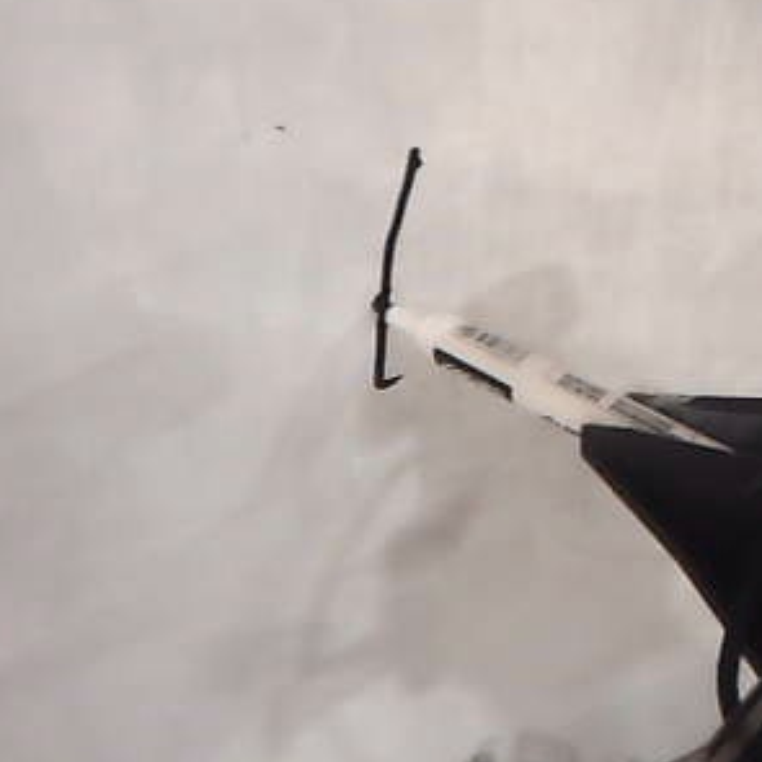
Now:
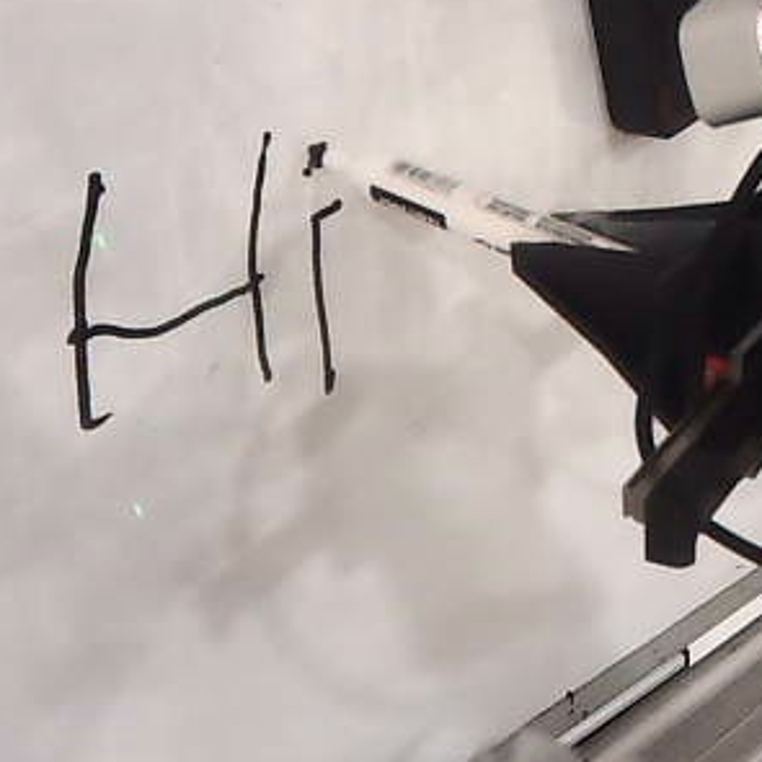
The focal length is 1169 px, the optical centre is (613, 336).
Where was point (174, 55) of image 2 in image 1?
[492, 41]
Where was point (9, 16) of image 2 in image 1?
out of view
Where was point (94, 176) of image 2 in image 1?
[409, 152]
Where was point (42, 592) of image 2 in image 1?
[317, 541]
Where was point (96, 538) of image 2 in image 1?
[369, 496]
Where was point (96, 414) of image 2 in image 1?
[383, 378]
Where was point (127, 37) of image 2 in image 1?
[454, 21]
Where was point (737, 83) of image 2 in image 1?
moved
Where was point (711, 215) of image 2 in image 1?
moved
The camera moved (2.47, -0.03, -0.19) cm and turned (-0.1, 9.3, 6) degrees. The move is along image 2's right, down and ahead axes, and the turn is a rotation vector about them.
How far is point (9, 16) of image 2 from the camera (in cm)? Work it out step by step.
Same point in image 1: out of view, so can't triangulate
Estimated depth ≈ 29.3 cm
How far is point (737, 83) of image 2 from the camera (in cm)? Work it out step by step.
Same point in image 1: it moved, so can't triangulate
Estimated depth ≈ 23.9 cm
